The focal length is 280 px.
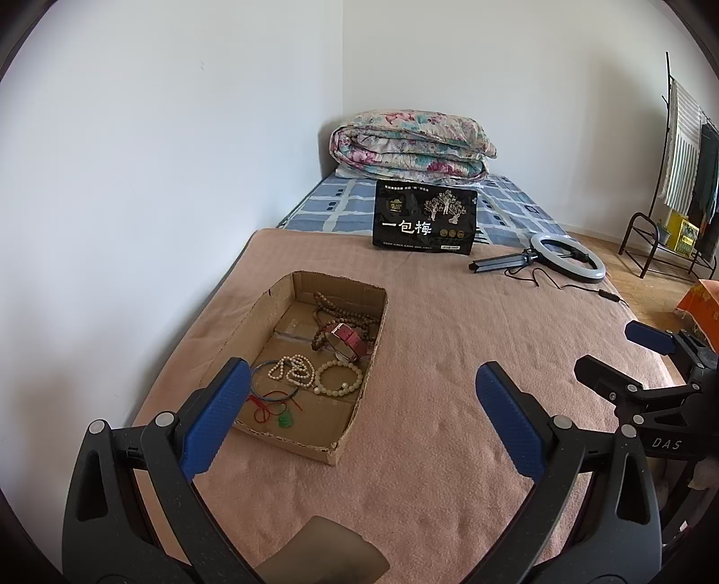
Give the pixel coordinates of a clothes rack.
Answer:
[684, 179]

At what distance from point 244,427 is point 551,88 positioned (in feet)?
6.867

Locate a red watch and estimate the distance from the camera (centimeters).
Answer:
(348,339), 33.3 centimeters

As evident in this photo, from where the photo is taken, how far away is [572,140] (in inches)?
49.43

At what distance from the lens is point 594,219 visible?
59.52 inches

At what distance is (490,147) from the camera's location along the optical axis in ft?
3.333

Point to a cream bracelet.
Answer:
[338,379]

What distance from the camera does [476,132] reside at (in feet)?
3.201

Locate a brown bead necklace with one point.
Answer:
[346, 317]

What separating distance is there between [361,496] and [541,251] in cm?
67.5

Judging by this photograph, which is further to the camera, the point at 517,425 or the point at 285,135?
the point at 285,135

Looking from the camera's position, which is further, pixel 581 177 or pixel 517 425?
pixel 581 177

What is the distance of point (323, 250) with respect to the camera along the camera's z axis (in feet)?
2.016

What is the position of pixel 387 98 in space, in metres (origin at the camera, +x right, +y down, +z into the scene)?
(0.159, -1.072, 1.345)

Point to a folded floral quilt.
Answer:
(410, 147)

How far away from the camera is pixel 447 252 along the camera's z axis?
61.9 centimetres

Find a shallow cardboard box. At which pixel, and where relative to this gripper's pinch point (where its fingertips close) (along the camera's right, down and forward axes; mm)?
[270, 309], offset (-135, 5, 273)

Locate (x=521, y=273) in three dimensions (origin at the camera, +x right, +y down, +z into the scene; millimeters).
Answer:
(370, -22, 561)

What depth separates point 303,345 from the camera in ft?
1.277

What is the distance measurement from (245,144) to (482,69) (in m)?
1.487

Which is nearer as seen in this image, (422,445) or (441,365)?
(422,445)

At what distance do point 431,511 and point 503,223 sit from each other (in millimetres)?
869

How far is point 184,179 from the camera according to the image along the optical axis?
0.379 meters
